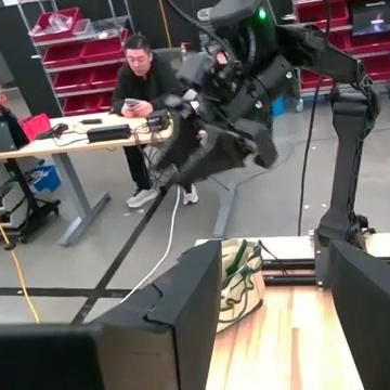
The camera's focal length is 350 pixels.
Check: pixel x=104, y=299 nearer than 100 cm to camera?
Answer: No.
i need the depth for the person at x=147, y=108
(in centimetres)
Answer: Approx. 246.3 cm.
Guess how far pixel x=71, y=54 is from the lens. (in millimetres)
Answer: Approx. 4987 mm.
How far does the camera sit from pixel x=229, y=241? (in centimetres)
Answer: Approx. 78.0 cm.
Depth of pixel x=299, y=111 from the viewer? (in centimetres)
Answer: Approx. 445.6 cm.
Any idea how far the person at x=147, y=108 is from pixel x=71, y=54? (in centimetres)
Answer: Approx. 313.1 cm.
